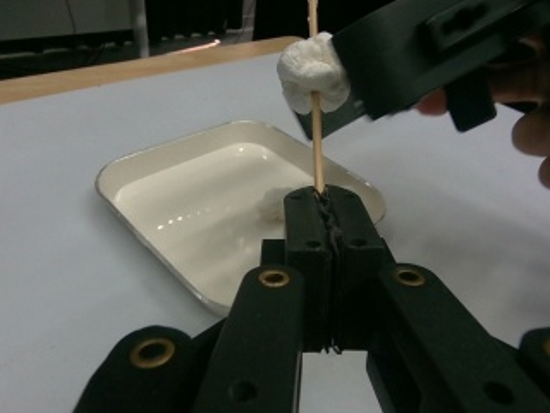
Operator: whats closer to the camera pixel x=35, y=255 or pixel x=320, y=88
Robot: Pixel x=320, y=88
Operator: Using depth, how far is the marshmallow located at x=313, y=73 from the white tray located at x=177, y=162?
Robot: ~17.2 centimetres
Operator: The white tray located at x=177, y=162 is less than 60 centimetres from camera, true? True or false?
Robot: True
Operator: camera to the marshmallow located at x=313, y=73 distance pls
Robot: ~13.8 centimetres
